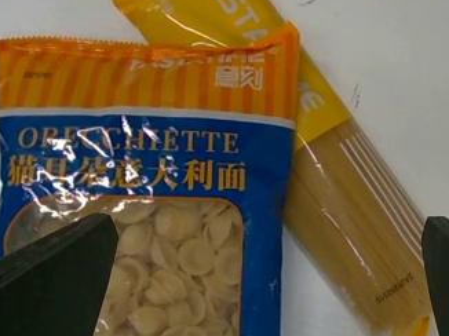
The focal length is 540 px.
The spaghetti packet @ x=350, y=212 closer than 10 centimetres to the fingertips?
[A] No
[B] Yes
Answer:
A
